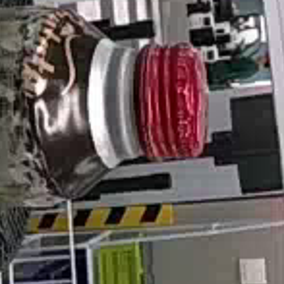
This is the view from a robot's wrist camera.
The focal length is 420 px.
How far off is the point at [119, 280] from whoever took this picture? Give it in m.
1.847 m.

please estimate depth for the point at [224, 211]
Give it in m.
2.079 m.

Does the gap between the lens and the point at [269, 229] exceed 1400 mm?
Yes.

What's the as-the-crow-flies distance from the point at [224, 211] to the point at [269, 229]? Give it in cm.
22.9 cm.

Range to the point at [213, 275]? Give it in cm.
206.8 cm.

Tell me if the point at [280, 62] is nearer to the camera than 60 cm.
Yes.

